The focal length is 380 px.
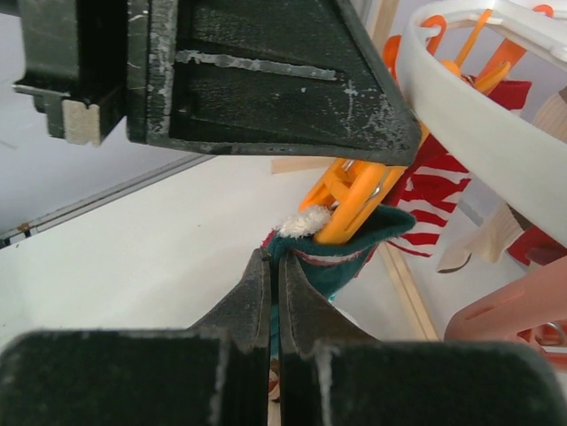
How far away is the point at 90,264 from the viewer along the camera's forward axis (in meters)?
0.55

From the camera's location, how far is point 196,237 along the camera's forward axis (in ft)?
1.93

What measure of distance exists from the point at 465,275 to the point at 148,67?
1.993 ft

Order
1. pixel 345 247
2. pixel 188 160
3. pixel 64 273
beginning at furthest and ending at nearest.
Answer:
pixel 188 160, pixel 64 273, pixel 345 247

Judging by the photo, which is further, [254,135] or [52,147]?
[52,147]

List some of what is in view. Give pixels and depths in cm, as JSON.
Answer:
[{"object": "dark green sock", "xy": [345, 257], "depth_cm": 14.3}]

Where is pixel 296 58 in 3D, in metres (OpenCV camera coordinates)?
(0.003, -0.041, 0.102)

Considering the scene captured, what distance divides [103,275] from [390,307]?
414 mm

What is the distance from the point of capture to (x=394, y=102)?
0.371 feet

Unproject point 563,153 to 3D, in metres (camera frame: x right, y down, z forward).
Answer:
(0.060, -0.013, 0.081)

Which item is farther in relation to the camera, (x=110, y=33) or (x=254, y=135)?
(x=254, y=135)

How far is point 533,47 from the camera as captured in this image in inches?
8.23

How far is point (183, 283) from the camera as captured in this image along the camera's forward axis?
547 mm

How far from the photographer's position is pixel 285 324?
3.14 inches

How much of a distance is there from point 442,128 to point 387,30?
0.45 m

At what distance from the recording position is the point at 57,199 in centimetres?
62.6

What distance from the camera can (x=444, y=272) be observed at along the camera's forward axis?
59.0cm
